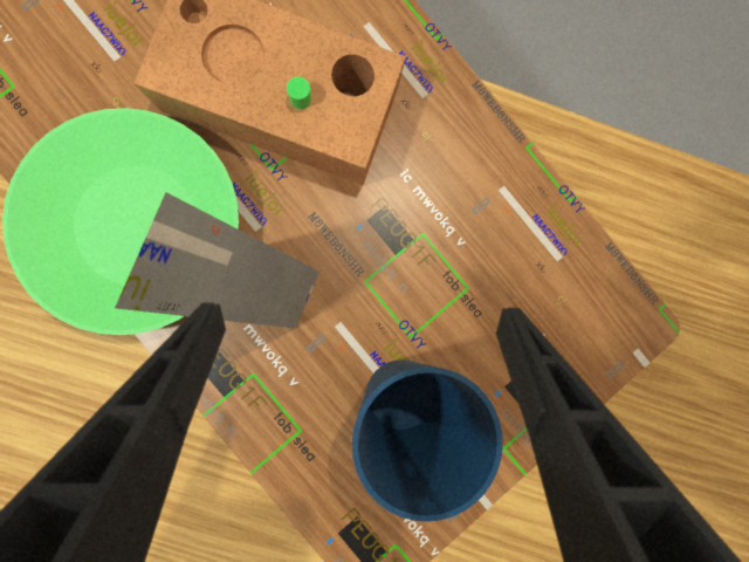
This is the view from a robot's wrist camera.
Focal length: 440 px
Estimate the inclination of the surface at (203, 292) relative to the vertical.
16 degrees

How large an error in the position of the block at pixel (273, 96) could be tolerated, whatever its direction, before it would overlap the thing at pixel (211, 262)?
71 millimeters

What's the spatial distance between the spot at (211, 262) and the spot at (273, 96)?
144 millimeters

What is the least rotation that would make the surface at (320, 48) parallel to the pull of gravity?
90 degrees

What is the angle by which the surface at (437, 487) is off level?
84 degrees

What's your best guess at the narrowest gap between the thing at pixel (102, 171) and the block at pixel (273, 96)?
8 millimeters

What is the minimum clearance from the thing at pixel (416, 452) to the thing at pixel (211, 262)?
66 millimeters

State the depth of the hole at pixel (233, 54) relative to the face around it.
5 millimeters

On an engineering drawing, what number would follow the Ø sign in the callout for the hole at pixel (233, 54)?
41 millimeters

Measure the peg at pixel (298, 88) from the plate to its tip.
15 millimeters

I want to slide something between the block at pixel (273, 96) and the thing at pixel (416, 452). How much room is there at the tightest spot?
130 millimeters

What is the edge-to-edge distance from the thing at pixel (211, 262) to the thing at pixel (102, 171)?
8 millimeters

